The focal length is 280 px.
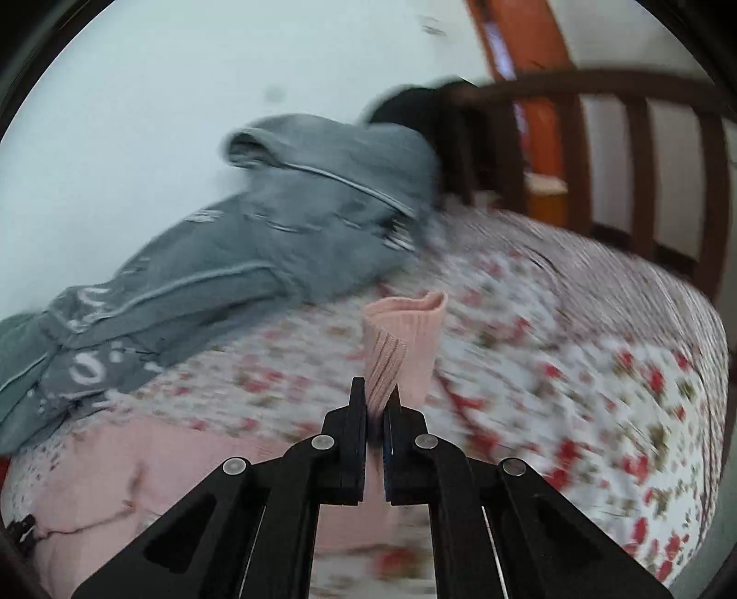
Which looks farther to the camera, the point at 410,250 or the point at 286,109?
the point at 286,109

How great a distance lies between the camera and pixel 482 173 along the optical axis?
0.506 m

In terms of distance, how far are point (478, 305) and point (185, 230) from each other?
638mm

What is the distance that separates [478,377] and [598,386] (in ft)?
0.361

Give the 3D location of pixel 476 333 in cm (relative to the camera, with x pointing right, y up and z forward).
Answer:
(11.1, -2.2, 29.3)

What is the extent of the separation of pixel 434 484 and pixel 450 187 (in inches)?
24.45

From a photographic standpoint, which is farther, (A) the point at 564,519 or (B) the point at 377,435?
(B) the point at 377,435

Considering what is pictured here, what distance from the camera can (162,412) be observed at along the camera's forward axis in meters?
0.309

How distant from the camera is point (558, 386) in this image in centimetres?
18.5

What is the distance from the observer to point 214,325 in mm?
424

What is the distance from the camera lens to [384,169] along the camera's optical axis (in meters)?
0.411

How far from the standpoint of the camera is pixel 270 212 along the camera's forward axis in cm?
40.9

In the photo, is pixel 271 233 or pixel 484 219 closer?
pixel 271 233

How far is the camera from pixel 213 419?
0.903ft

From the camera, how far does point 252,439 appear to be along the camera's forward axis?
0.790 feet

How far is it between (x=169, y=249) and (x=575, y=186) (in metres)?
0.732

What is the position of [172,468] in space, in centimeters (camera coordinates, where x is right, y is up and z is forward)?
(-21.6, -16.6, 21.4)
